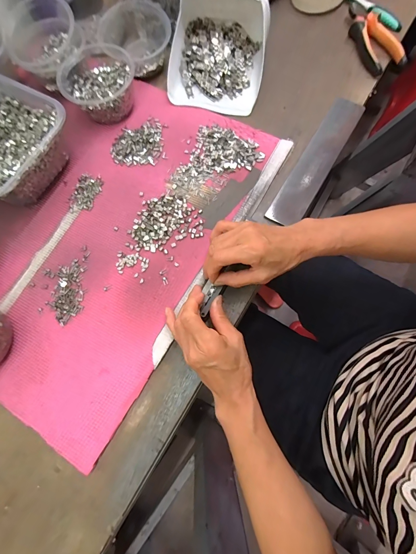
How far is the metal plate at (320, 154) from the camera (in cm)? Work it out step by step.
Edges: (352, 102), (279, 224)
Real size ≈ 21.9 cm
Size in the image = √((352 − 279)² + (224 − 102)²) = 142 px
Focal length ≈ 280 px
Distance = focal length × real size / size in the image = 280 × 21.9 / 142 = 43.2 cm
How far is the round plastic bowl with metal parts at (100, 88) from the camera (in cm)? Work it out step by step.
Edges: (98, 43), (98, 123)
Real size ≈ 12.8 cm
Size in the image = 123 − 43 = 80 px
Distance = focal length × real size / size in the image = 280 × 12.8 / 80 = 44.8 cm
